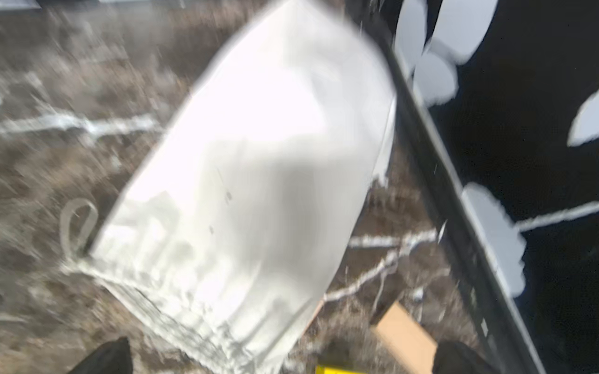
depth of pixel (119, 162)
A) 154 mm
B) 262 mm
B)
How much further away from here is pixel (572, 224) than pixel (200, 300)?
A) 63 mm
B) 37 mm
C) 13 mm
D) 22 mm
B)
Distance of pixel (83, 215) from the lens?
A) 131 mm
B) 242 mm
B)
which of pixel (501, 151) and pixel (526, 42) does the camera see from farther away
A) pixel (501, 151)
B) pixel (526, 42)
A)
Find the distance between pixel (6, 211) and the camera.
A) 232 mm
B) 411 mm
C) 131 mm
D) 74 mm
A)
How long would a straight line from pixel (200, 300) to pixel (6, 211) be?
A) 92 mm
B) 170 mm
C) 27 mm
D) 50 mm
B)
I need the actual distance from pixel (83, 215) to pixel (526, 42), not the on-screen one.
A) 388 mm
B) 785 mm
A)
